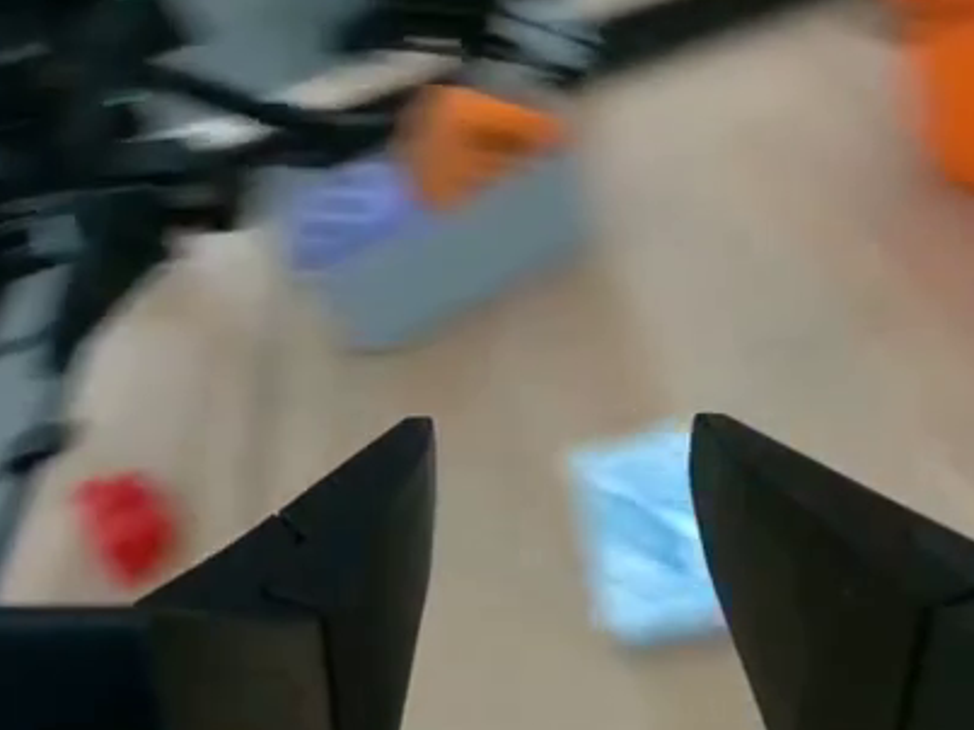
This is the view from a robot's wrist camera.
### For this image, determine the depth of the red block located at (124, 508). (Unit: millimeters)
447 millimeters.

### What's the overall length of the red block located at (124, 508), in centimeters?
About 6.2 centimeters, I think.

